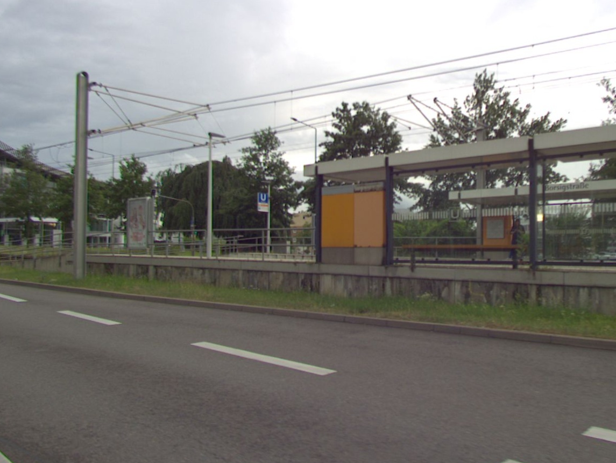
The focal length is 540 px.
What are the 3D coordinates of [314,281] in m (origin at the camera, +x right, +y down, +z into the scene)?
(0.21, 1.29, 14.39)

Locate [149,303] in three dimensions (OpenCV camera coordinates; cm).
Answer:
(-405, 182, 1458)

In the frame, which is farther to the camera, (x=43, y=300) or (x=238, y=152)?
(x=238, y=152)

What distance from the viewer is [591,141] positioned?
31.5 ft

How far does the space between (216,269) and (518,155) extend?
9.97m

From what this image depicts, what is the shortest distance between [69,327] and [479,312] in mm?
7624

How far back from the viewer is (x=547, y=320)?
29.2 feet

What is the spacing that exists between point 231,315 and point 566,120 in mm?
29313

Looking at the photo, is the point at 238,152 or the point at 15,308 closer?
the point at 15,308

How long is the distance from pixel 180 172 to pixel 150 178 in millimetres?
4329

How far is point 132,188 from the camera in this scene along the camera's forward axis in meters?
62.3

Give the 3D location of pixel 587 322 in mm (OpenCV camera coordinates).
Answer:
(4713, 1482, 8527)

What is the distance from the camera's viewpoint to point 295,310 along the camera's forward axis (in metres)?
11.5

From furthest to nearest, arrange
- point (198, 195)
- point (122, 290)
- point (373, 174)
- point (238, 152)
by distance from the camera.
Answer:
point (198, 195) > point (238, 152) > point (122, 290) > point (373, 174)

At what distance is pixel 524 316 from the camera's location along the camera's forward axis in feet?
30.2

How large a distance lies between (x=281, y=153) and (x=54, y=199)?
33.4 metres

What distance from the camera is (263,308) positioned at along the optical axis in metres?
12.0

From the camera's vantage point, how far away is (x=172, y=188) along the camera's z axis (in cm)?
5944

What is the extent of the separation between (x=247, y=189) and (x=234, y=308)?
1837 inches

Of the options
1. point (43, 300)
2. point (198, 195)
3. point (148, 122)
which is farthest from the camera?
point (198, 195)

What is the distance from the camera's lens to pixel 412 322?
9390mm

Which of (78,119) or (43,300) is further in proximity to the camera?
(78,119)

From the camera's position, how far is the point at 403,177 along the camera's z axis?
48.0 feet
